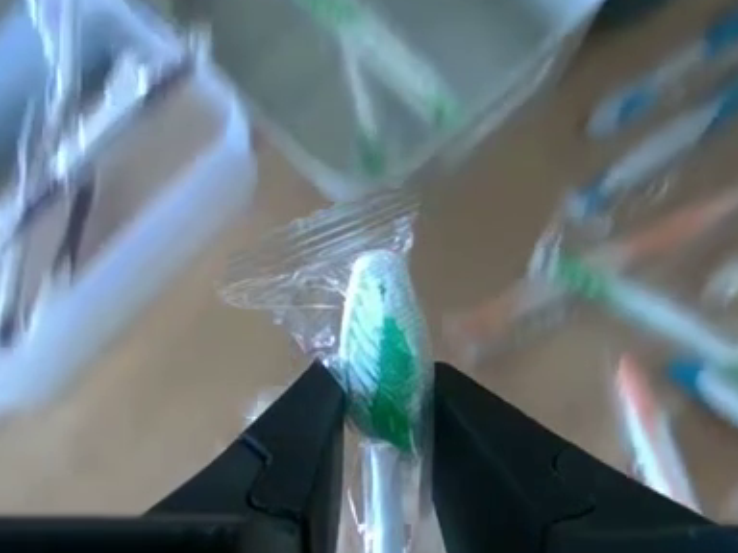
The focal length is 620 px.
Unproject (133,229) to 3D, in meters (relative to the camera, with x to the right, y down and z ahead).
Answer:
(-0.095, -0.019, 0.244)

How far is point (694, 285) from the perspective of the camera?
27.0 cm

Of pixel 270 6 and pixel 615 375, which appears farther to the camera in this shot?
pixel 270 6

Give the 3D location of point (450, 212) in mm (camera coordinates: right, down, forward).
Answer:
(37, -30, 294)

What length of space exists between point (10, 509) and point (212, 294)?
14.0cm

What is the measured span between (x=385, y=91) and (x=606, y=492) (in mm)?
248

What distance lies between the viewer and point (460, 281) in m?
0.285

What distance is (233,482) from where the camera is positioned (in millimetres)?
64

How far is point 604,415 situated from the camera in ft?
0.862

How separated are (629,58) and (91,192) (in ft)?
0.852

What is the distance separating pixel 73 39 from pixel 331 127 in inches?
4.94

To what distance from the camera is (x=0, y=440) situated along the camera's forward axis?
0.289 m

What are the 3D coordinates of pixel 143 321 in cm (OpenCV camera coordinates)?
(-11.1, 2.2, 29.7)

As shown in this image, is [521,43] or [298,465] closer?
[298,465]

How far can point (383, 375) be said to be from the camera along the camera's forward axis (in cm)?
9.0

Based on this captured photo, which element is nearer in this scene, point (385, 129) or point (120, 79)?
point (120, 79)

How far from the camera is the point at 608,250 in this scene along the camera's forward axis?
0.909 feet

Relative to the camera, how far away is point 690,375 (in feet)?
0.849

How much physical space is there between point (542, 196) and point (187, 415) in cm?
19.2

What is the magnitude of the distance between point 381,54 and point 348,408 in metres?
0.219

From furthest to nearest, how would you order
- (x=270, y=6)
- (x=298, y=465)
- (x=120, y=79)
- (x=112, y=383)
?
(x=270, y=6), (x=112, y=383), (x=120, y=79), (x=298, y=465)

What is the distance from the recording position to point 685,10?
0.306 meters

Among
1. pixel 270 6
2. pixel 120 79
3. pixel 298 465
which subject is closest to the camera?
pixel 298 465
